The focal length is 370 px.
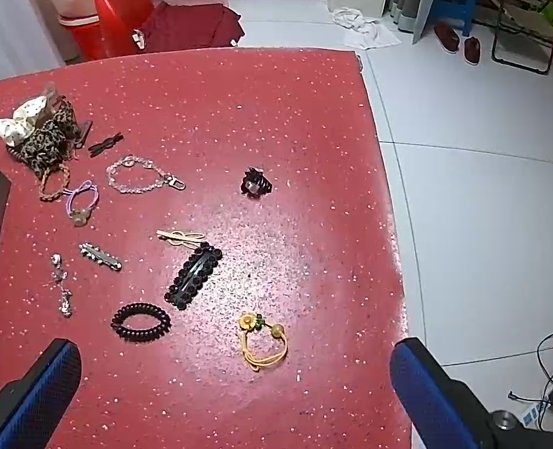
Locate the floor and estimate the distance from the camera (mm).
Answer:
[511, 219], 1100 mm

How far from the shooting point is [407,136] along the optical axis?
123.2 centimetres

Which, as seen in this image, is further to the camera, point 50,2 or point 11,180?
point 50,2

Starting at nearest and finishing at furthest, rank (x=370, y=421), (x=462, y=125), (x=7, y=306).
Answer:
(x=370, y=421)
(x=7, y=306)
(x=462, y=125)

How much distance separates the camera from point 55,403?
81 mm

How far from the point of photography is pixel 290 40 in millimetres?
1452

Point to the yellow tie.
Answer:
[261, 338]

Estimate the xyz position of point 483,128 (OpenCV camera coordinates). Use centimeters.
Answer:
(84.6, -38.7, 128.0)

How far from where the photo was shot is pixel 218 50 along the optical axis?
0.574 m

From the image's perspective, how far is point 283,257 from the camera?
16.09 inches

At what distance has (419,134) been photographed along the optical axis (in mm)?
1239

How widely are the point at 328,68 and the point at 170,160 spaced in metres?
0.299

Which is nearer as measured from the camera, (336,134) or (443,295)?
(336,134)

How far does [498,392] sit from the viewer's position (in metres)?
0.841

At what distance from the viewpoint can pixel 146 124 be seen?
49.1 centimetres

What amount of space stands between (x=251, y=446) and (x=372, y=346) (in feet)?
0.533

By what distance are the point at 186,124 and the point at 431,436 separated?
0.487 meters

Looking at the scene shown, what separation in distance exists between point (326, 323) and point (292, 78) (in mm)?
372

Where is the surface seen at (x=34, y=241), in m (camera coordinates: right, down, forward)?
(-0.313, 0.020, 0.401)
